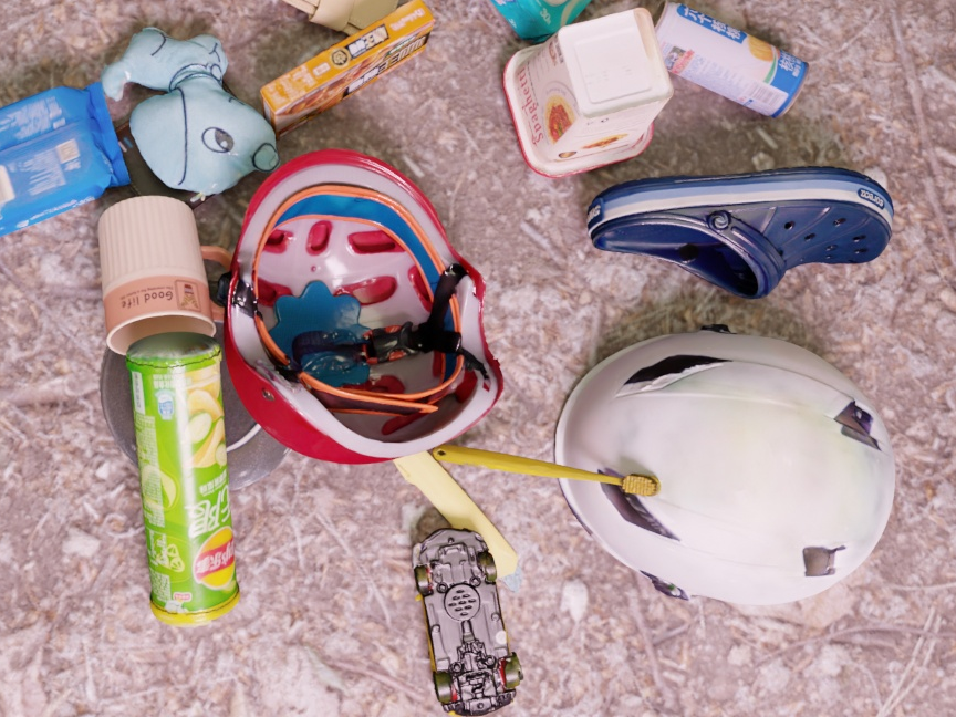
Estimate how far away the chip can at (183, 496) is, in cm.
77.7
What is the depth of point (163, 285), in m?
0.772
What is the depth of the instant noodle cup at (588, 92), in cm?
83.0
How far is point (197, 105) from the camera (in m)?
0.808
